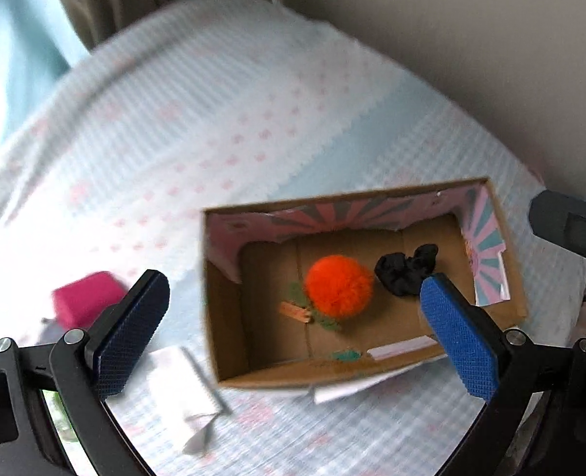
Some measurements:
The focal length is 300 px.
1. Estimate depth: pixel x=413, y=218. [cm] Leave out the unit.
35.2
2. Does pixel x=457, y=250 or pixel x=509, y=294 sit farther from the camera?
pixel x=457, y=250
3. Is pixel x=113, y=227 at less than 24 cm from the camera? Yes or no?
No.
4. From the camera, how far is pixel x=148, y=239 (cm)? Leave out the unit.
38.8
